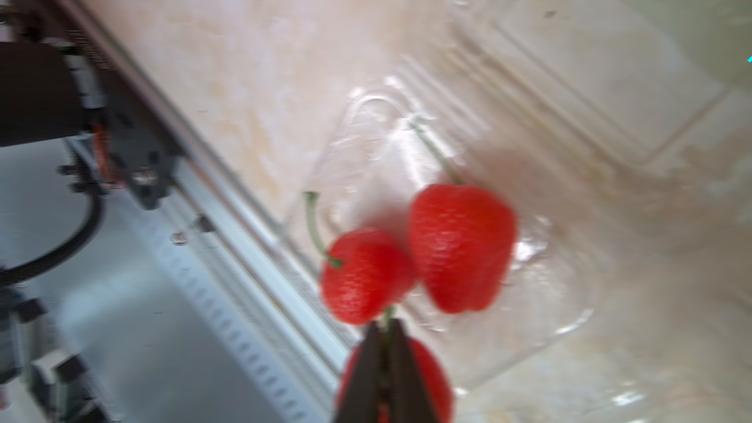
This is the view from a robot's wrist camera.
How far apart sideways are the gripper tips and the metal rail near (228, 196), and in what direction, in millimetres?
The side offset from the fingertips to the metal rail near (228, 196) works out to 99mm left.

